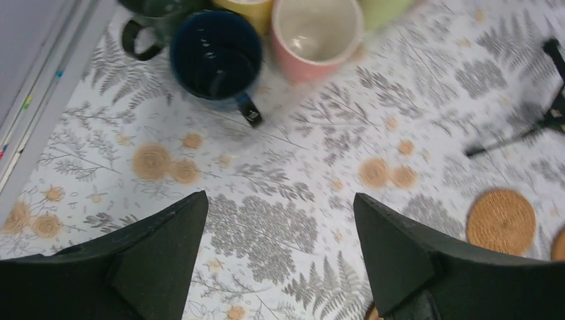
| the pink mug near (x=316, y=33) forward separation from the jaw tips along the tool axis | 258 millimeters |
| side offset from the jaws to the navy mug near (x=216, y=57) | 79 millimeters left |
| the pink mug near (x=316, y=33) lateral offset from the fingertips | 41 millimeters right |
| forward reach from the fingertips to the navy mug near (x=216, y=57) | 237 millimeters |
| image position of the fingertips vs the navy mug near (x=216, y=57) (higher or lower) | lower |
